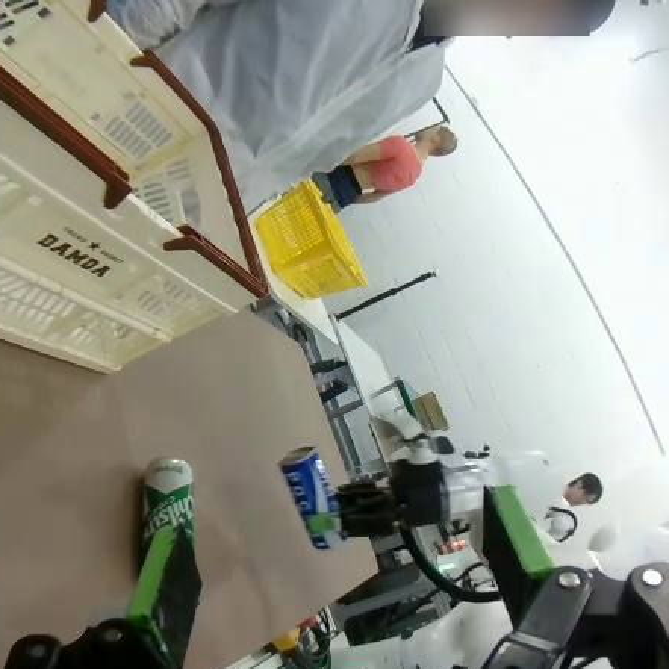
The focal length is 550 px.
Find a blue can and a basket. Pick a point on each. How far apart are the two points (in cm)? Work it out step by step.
Blue can: pixel (304, 471), depth ≈ 66.3 cm
Basket: pixel (308, 244), depth ≈ 153.1 cm
Gap across the image ≈ 44.5 cm
Depth gap = 153.1 - 66.3 = 86.8 cm
Total distance = sqrt(gap across the image^2 + depth gap^2) = sqrt(44.5^2 + 86.8^2) = 97.5 cm
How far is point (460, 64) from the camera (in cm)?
492.9
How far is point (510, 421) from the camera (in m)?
4.265
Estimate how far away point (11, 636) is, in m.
0.310
